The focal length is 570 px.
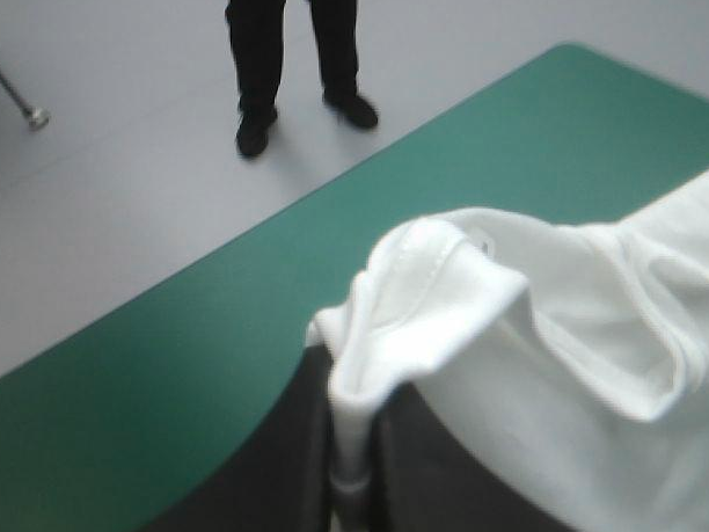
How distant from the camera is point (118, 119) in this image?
2.402 metres

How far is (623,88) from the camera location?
0.796 meters

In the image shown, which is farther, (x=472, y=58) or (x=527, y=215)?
(x=472, y=58)

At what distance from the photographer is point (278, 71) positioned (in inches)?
73.00

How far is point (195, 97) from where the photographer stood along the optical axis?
7.894 feet

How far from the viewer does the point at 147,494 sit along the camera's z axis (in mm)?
559

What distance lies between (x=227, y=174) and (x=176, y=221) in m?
0.260

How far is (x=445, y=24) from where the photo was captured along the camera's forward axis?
2417 millimetres

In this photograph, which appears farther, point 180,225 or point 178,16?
point 178,16

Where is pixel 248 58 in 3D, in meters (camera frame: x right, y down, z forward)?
(-0.326, -0.640, 1.736)

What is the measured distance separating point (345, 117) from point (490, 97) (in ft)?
4.514

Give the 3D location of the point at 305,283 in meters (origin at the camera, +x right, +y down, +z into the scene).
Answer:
(-0.059, 0.021, 0.682)

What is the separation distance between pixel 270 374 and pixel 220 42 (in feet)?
7.913

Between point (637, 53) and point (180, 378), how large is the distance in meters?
2.082

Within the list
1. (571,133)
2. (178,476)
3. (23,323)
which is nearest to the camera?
(178,476)

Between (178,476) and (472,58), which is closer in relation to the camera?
(178,476)

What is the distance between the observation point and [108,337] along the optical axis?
0.684 m

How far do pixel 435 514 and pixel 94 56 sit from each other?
10.330ft

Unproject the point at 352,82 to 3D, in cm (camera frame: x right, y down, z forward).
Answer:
(-0.6, -66.6, 205.2)

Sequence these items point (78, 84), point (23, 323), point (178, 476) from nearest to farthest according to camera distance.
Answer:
1. point (178, 476)
2. point (23, 323)
3. point (78, 84)

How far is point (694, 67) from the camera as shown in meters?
1.967

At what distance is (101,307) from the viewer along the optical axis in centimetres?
178.1

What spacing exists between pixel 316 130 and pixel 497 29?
2.892 ft
